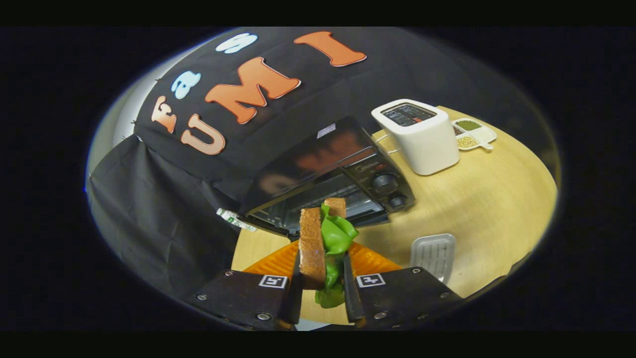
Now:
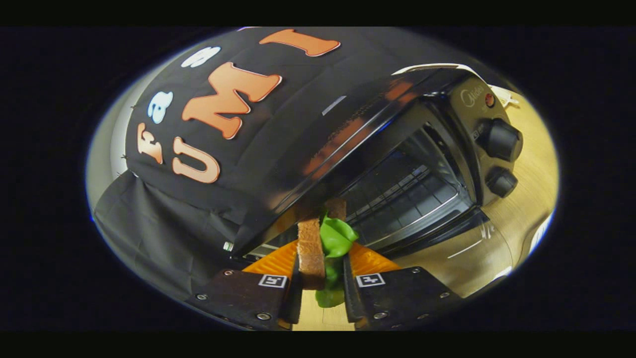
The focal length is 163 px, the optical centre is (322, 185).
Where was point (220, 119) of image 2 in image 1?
[238, 106]
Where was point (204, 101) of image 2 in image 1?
[229, 89]
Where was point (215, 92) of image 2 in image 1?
[241, 84]
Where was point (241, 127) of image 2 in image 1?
[254, 116]
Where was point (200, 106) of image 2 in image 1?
[224, 92]
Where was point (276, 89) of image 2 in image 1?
[292, 91]
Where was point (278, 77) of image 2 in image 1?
[298, 81]
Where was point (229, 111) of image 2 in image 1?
[248, 101]
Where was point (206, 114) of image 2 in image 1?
[227, 100]
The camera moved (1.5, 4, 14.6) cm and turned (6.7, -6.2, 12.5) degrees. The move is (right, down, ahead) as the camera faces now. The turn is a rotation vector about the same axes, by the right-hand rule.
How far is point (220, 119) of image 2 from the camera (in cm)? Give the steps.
Match in image 1: (238, 106)
Lens distortion: too large to triangulate
Estimated depth ≈ 45.5 cm
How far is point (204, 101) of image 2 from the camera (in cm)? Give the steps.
Match in image 1: (229, 89)
Lens distortion: too large to triangulate
Estimated depth ≈ 37.4 cm
